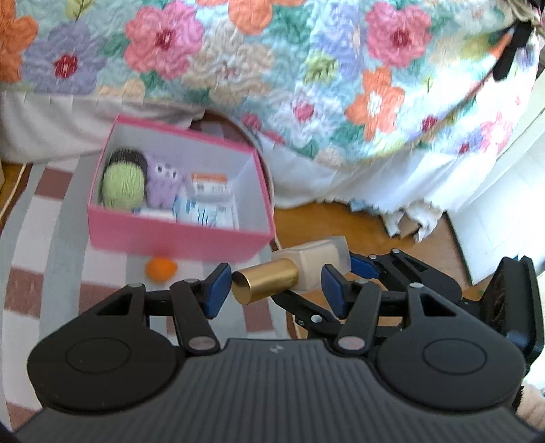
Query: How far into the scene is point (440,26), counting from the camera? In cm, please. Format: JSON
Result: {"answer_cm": 32}
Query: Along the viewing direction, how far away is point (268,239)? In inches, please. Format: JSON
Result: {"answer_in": 16}
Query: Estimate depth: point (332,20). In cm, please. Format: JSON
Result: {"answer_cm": 31}
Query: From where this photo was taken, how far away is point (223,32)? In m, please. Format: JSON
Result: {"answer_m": 0.32}
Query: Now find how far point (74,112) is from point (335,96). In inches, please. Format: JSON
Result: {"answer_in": 19}
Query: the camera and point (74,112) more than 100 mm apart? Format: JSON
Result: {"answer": true}
